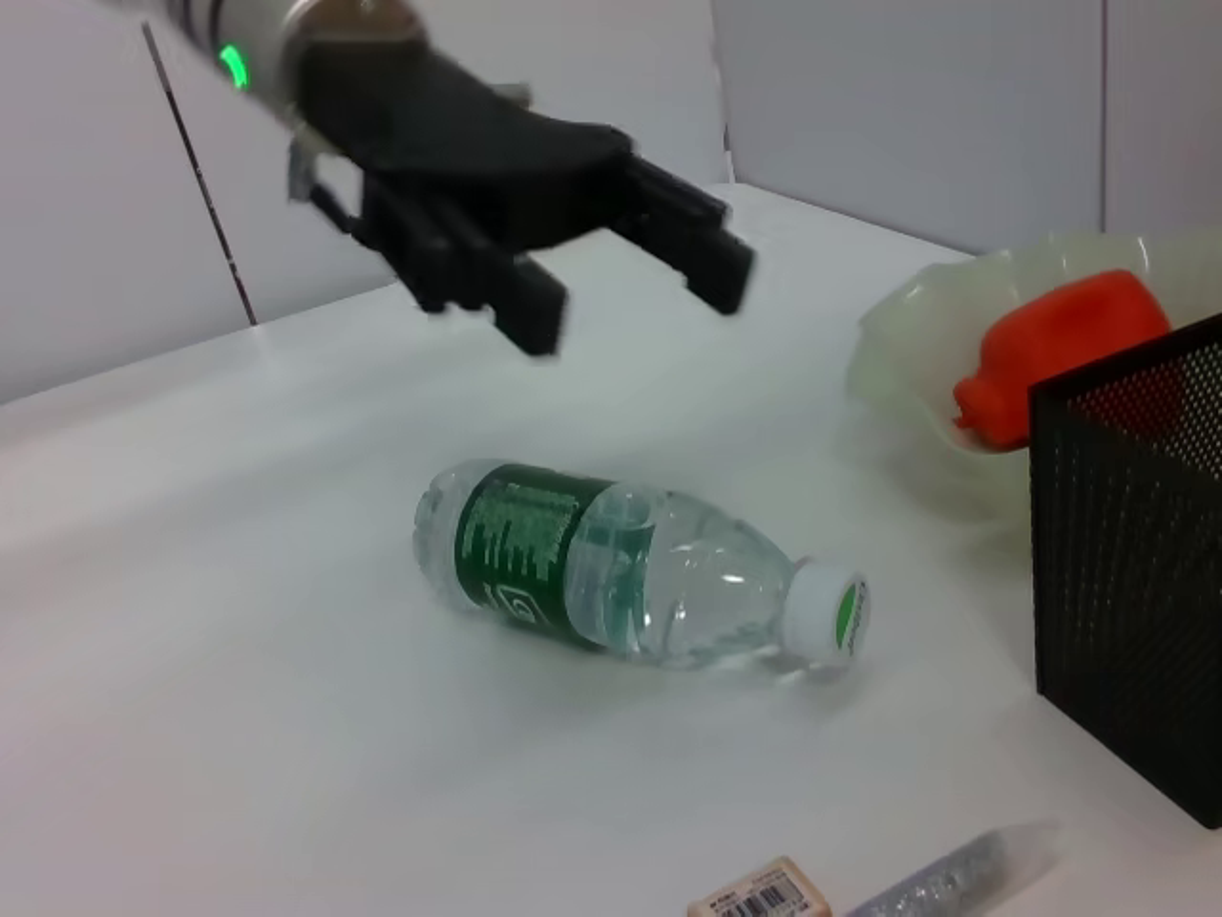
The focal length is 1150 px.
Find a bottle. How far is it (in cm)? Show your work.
Location: (634, 572)
Edge pixels: (616, 654), (664, 491)
Apparent span = sqrt((664 - 616)**2 + (654 - 491)**2) = 170 px
True span ~ 6.1 cm
Distance from the camera = focal length * true span / apparent span = 1150 * 6.1 / 170 = 41.3 cm
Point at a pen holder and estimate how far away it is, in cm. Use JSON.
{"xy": [1127, 467], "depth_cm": 29.2}
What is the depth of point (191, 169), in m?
0.806
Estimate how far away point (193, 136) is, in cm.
79.9
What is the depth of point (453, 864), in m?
0.353
